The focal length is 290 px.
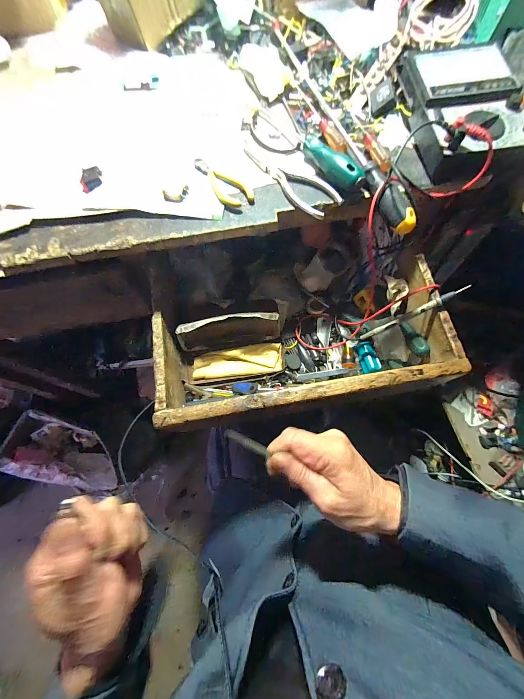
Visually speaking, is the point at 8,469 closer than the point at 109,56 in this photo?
No

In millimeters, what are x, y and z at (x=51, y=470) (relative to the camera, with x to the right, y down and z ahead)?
(-627, 361, 849)

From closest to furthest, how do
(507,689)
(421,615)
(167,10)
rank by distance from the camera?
1. (507,689)
2. (421,615)
3. (167,10)

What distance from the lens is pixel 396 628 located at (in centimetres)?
21.4

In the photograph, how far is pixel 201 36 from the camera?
0.48 meters

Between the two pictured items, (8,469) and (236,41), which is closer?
(236,41)

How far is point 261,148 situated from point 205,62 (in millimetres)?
223

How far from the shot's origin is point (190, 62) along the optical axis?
0.46m

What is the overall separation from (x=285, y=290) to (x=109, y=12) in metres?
0.51

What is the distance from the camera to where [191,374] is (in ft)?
1.48

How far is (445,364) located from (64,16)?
0.85 metres

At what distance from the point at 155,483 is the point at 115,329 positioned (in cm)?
52.6

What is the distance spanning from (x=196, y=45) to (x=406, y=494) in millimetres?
713

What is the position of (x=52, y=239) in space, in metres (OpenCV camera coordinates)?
(-0.249, -0.131, 0.340)

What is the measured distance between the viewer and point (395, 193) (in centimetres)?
31.2

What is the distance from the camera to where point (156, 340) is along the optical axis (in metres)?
0.39

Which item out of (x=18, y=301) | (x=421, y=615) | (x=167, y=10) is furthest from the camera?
(x=18, y=301)

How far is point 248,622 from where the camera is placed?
241 mm

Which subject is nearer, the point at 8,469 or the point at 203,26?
the point at 203,26

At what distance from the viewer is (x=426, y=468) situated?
2.492 ft

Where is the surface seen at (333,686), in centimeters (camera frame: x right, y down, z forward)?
(4.7, 21.9, 18.6)

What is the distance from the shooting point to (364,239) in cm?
44.0

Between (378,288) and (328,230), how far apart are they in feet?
0.40
